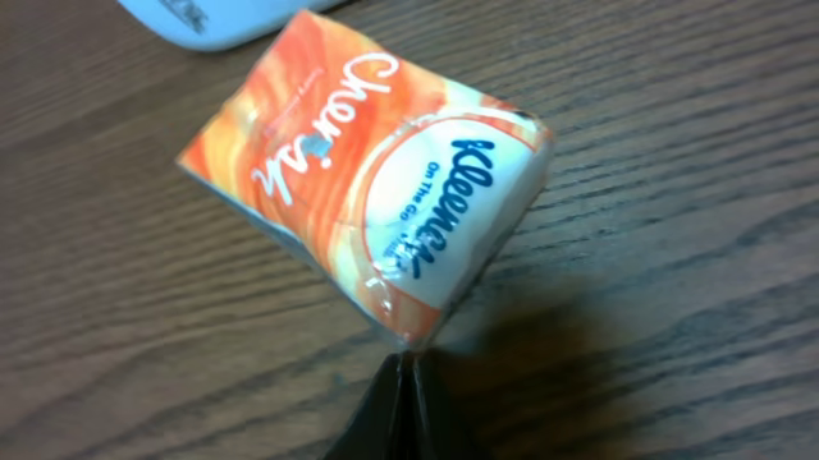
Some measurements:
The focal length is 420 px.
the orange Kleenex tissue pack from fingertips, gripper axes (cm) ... left 0.6 / up 4.8 / forward 1.0
